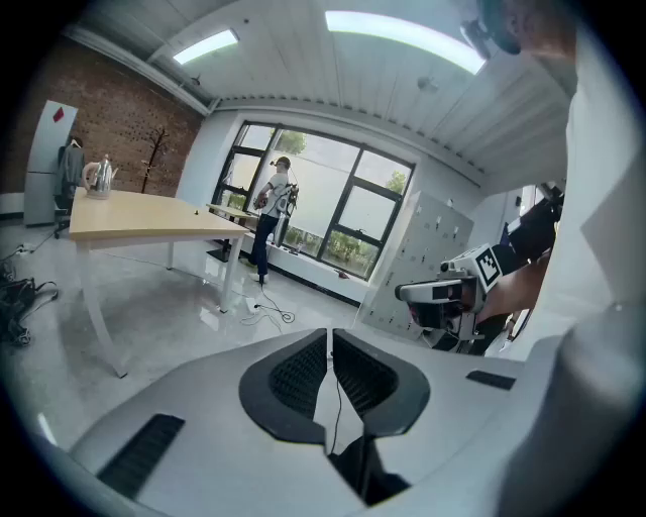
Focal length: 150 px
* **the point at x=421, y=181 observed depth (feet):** 6
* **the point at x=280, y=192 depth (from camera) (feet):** 5
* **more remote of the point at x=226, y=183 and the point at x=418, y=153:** point at x=226, y=183
